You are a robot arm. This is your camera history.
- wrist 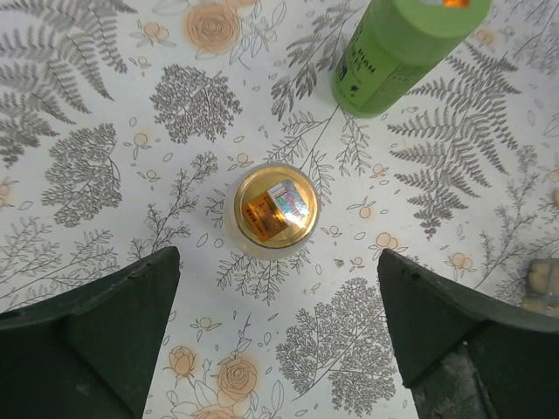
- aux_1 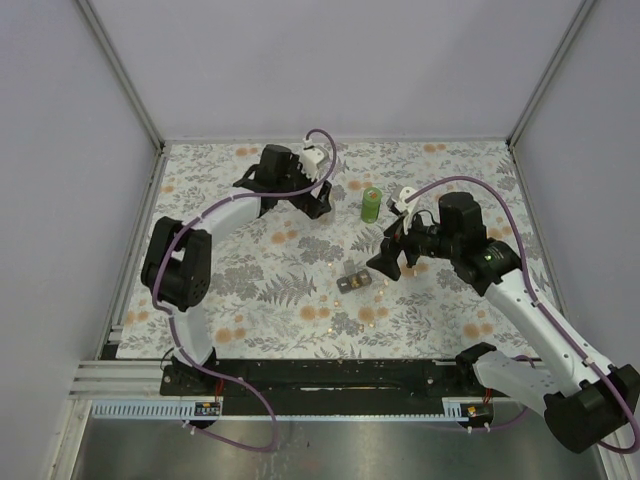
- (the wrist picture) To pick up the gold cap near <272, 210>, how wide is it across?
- 0.036 m.
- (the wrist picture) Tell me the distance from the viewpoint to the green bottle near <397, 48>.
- 0.165 m.
